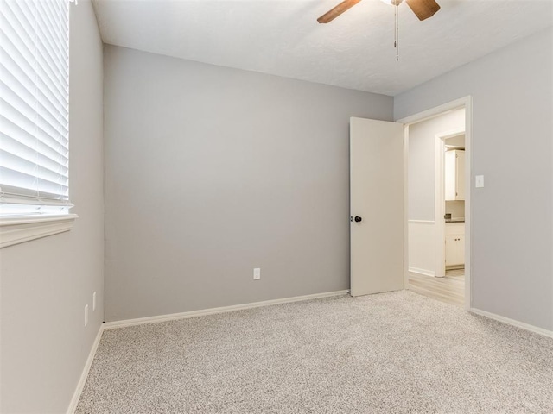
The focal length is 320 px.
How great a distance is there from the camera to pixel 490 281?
2.85 metres

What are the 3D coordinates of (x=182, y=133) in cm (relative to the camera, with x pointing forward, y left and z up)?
(289, 86, 67)

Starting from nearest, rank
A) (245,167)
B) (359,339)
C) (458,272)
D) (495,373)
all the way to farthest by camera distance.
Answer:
(495,373) → (359,339) → (245,167) → (458,272)

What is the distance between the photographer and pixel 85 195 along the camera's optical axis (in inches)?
75.4

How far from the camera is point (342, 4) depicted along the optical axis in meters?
1.86

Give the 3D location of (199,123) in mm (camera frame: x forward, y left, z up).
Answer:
(2953, 720, 777)

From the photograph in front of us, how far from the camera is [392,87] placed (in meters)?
3.67

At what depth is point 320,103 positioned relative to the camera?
352cm

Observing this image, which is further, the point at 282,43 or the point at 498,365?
the point at 282,43

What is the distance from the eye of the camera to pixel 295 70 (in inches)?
126

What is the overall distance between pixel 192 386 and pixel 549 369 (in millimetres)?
2126

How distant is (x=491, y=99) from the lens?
2842mm

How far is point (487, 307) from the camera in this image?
9.41 feet

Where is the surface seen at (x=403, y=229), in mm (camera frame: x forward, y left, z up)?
(3828, -1529, -277)

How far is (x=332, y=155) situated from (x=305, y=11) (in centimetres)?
162

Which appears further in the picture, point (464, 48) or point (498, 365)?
point (464, 48)

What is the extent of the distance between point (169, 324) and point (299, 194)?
5.79ft

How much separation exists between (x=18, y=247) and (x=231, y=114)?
2400 millimetres

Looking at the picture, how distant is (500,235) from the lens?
2.76 meters

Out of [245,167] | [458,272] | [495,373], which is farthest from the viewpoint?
[458,272]

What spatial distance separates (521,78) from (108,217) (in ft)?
11.9

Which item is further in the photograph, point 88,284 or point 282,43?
point 282,43

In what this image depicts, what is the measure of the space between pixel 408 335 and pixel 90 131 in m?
2.70
